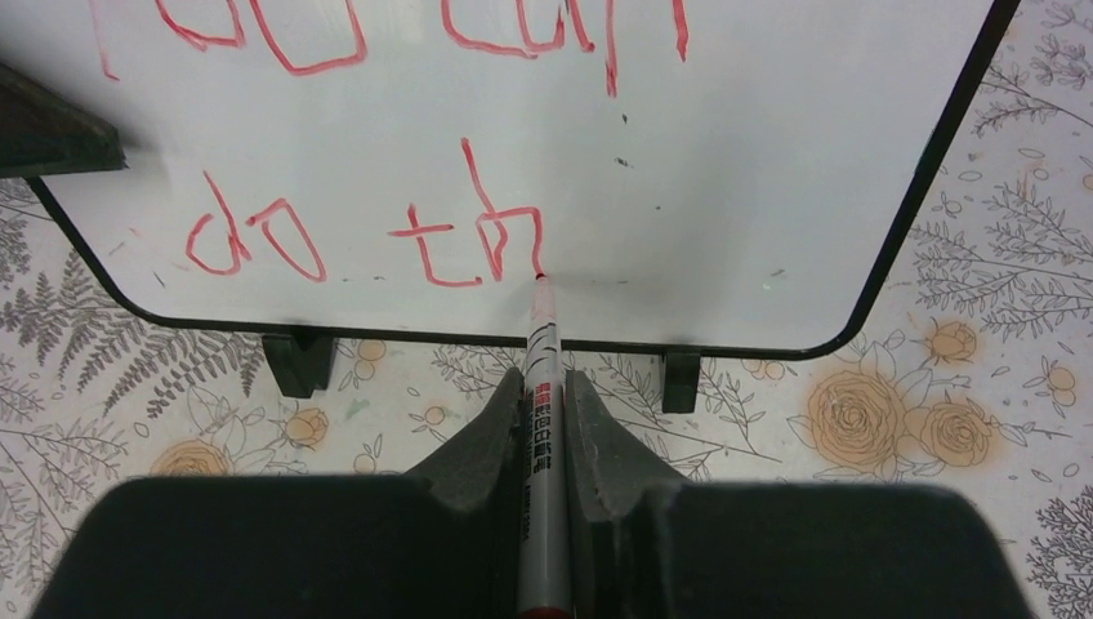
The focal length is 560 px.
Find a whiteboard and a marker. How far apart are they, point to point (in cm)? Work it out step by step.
Whiteboard: pixel (688, 138), depth ≈ 16.0 cm
Marker: pixel (544, 370), depth ≈ 14.3 cm
Gap across the image ≈ 7.7 cm
Depth gap = 16.0 - 14.3 = 1.7 cm
Total distance = √(gap across the image² + depth gap²) = √(7.7² + 1.7²) = 7.9 cm
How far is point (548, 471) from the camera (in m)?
0.103
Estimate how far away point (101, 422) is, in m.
0.250
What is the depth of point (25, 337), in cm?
26.3
